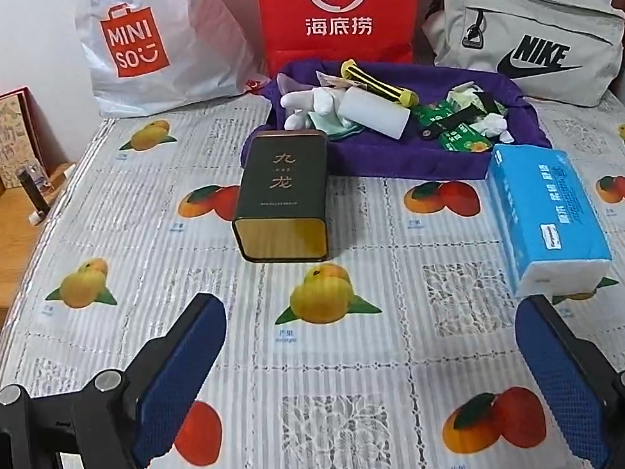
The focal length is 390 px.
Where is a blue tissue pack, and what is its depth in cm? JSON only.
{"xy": [551, 217], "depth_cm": 32.6}
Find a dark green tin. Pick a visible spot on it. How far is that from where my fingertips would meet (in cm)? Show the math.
Where the fingertips would meet: at (369, 293), depth: about 13.1 cm
Dark green tin: at (285, 204), depth: about 32.0 cm
Forward = object depth - fingertip depth = 32.0 - 13.1 = 18.9 cm
Right of the fingertips: about -7.0 cm
Down from the fingertips: about -2.3 cm
Distance = sqrt(forward^2 + right^2 + down^2) = sqrt(18.9^2 + (-7.0)^2 + (-2.3)^2) = 20.3 cm
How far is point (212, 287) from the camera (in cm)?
32.9
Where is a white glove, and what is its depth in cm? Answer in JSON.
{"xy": [307, 105], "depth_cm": 46.1}
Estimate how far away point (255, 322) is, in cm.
30.5
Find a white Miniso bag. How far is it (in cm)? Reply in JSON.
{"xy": [147, 15], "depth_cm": 39.0}
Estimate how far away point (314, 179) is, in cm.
34.6
